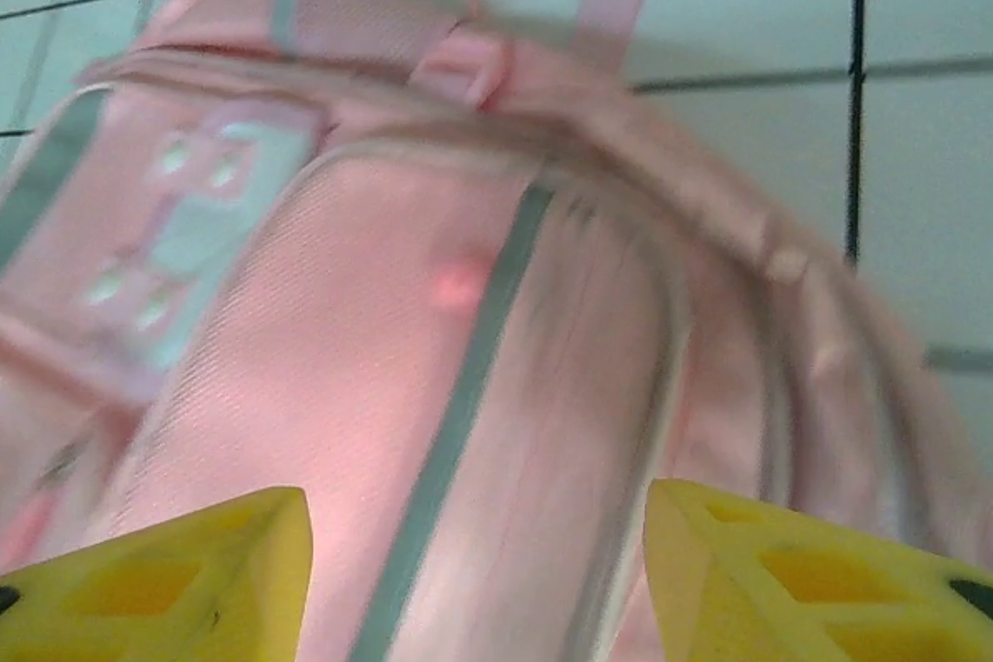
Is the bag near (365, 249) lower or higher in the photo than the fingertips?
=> higher
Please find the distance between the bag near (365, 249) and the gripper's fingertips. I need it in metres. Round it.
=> 0.13m
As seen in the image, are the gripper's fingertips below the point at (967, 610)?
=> no
